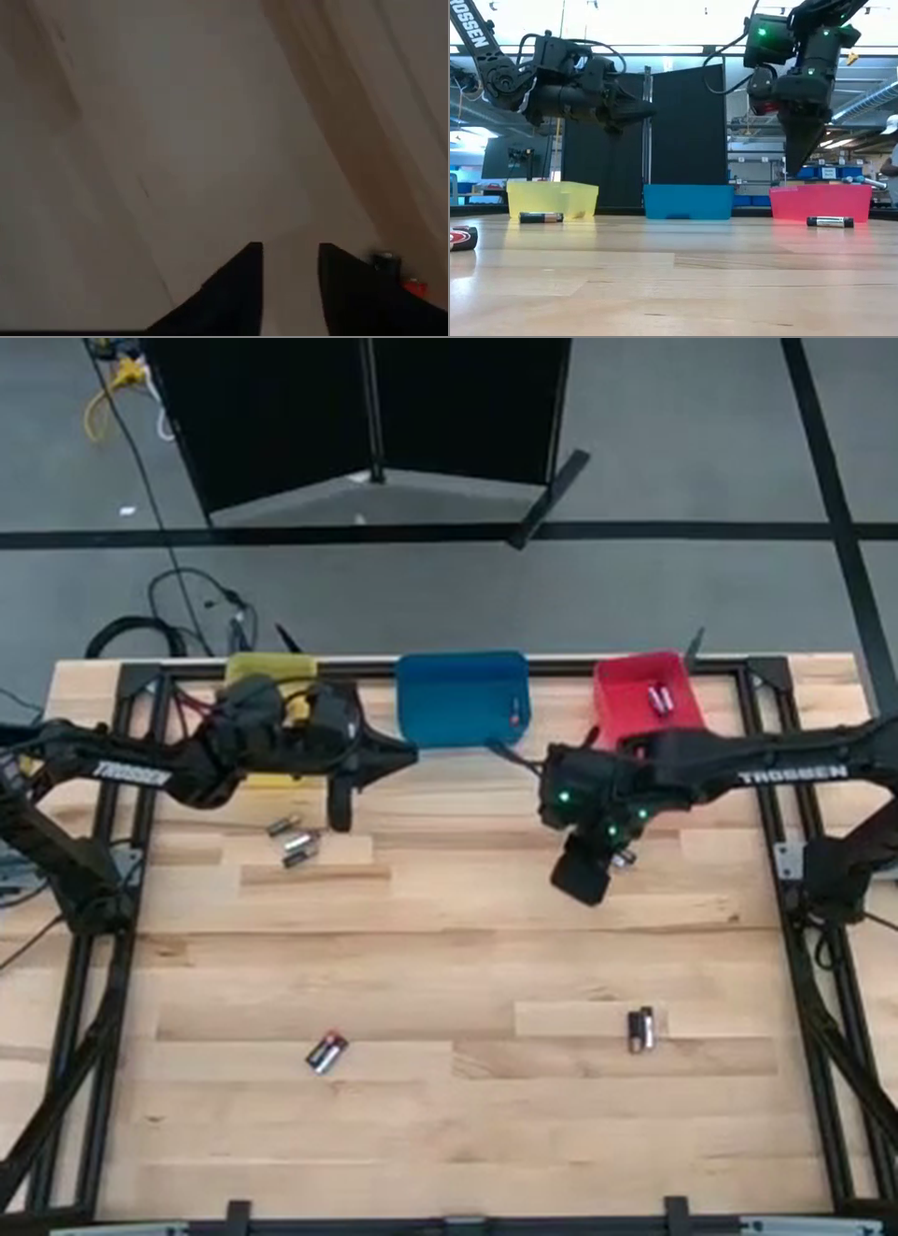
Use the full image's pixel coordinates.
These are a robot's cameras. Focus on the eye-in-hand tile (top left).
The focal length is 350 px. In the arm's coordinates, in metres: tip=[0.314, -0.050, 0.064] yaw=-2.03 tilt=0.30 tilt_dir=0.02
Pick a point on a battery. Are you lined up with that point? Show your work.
Battery: pixel (397, 268)
Going straight down, the gripper lands at: (297, 218)
Error right in the image ≈ 0.048 m
Error up in the image ≈ -0.023 m
Image right, in the arm's axes = (cos(yaw), sin(yaw)) = (cos(-2.03), sin(-2.03)) = (-0.443, -0.896)
Image up, in the arm's axes = (-sin(yaw), cos(yaw)) = (0.896, -0.443)
Move = error right × image right + error up × image up = 0.048 × (-0.443, -0.896) + (-0.023) × (0.896, -0.443) = (-0.042, -0.033) m
Goal = tip + move = (0.314, -0.050) + (-0.042, -0.033) = (0.272, -0.083) m
Distance to move = √((-0.042)² + (-0.033)²) = 0.053 m
Lined up (within 0.02 m)? 0.053 ≥ 0.02, so no
